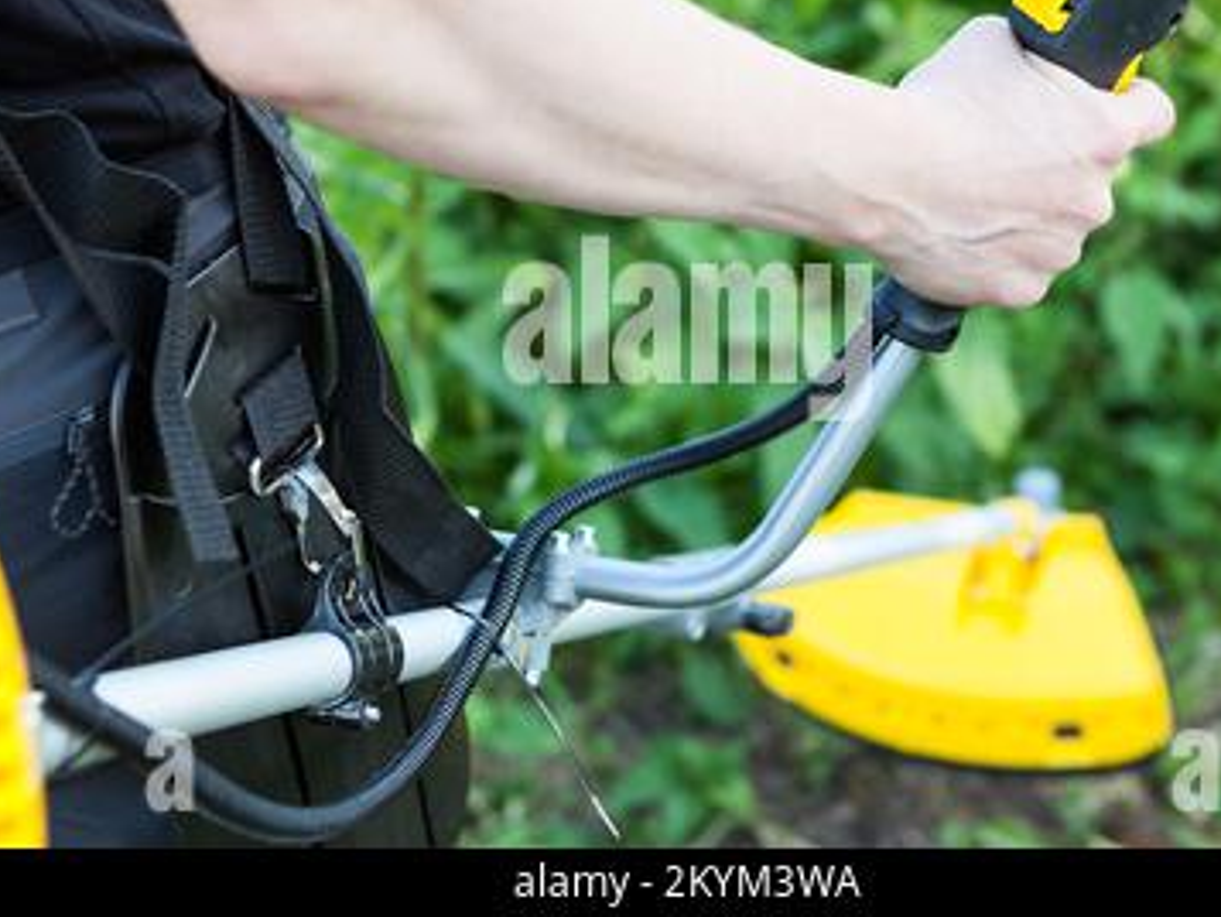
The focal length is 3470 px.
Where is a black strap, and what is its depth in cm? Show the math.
Location: (377, 425)
Opposite edges: (251, 100), (446, 600)
Size in pixels = sqrt((446 - 251)^2 + (600 - 100)^2) = 537 px
Physical size: about 25.6 cm
Depth = focal length * physical size / size in pixels = 3470 * 25.6 / 537 = 165.4 cm
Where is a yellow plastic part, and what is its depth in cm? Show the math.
Location: (976, 648)
Opposite edges: (740, 634), (1164, 675)
Size in pixels = sqrt((1164 - 740)^2 + (675 - 634)^2) = 426 px
Physical size: about 25.9 cm
Depth = focal length * physical size / size in pixels = 3470 * 25.9 / 426 = 211.0 cm
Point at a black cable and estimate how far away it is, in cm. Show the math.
Location: (466, 655)
Opposite edges: (193, 785), (836, 388)
Size in pixels = sqrt((836 - 193)^2 + (785 - 388)^2) = 756 px
Physical size: about 31.4 cm
Depth = focal length * physical size / size in pixels = 3470 * 31.4 / 756 = 144.1 cm
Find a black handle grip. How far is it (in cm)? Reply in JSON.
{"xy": [1075, 32], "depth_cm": 150.8}
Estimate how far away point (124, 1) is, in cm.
149.2
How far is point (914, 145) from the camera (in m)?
1.473
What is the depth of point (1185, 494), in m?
2.770
